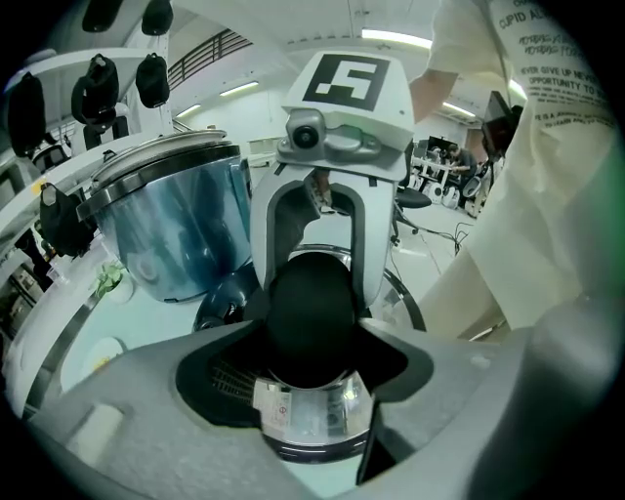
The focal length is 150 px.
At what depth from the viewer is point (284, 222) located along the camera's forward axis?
13.0 centimetres

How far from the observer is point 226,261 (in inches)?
7.66

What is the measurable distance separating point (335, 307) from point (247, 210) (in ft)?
0.623

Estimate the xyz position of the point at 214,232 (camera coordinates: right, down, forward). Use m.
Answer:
(-0.117, -0.020, 0.167)

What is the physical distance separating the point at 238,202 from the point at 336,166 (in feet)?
0.481

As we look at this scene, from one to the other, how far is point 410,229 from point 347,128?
1916 mm

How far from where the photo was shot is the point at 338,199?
0.116 m

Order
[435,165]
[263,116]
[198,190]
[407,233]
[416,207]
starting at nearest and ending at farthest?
1. [198,190]
2. [416,207]
3. [407,233]
4. [435,165]
5. [263,116]

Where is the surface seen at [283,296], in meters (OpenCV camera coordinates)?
(-0.015, 0.031, 0.092)

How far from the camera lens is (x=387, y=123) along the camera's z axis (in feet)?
0.223

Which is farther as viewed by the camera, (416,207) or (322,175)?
(416,207)

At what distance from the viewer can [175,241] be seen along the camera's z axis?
13.3 cm

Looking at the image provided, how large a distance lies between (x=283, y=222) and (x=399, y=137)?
11.1 centimetres

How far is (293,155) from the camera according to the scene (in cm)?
10.4

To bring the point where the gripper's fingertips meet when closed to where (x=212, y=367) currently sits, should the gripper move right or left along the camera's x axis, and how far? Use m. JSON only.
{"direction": "left", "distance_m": 0.051}

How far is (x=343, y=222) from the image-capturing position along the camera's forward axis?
0.375 m

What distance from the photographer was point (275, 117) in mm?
3052

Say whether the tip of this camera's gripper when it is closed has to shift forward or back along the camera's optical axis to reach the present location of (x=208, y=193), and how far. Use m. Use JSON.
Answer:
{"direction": "forward", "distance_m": 0.034}

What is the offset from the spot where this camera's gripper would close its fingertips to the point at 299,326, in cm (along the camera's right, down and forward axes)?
(-1.4, -0.1, -1.7)

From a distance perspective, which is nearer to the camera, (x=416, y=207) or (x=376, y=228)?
(x=376, y=228)

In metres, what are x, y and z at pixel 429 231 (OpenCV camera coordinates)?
(1.521, -0.213, 1.542)

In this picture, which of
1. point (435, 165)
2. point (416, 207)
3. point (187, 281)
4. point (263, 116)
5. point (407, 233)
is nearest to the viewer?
point (187, 281)

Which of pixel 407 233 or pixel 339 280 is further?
pixel 407 233

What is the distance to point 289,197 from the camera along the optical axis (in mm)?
120

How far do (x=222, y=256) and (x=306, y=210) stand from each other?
0.431ft

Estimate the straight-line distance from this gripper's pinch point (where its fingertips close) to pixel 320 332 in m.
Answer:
0.023

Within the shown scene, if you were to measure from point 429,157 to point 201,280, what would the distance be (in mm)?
4220
